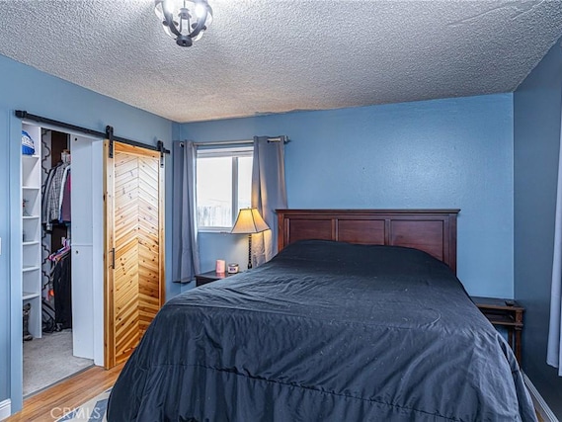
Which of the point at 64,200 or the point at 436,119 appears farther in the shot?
the point at 64,200

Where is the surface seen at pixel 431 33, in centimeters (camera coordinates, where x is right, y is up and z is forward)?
(88, 105, 204)

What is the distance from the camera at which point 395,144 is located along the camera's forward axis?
11.0 ft

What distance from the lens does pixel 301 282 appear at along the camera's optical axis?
7.86ft

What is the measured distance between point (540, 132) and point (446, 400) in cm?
195

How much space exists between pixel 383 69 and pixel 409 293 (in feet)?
5.28

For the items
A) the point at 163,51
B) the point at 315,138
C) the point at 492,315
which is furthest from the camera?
the point at 315,138

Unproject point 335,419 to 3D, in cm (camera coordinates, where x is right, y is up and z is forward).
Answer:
(24, -91, 153)

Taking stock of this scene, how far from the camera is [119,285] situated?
10.8 feet

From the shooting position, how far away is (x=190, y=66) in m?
2.57

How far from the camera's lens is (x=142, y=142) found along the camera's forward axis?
3693mm

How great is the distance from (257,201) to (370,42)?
2042 mm

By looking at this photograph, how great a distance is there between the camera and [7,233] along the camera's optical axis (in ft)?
7.96

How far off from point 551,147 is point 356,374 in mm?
1869

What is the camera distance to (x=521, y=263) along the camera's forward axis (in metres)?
2.81

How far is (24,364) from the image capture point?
3159mm

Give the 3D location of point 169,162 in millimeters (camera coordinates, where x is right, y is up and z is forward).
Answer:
(-1295, 563, 4111)

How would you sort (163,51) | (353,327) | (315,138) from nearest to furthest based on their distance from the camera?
(353,327)
(163,51)
(315,138)

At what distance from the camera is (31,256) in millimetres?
3867

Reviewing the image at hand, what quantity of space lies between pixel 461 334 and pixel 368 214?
193 cm

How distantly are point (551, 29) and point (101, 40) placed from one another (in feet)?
8.75

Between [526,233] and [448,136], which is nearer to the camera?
[526,233]

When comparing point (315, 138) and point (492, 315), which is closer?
point (492, 315)
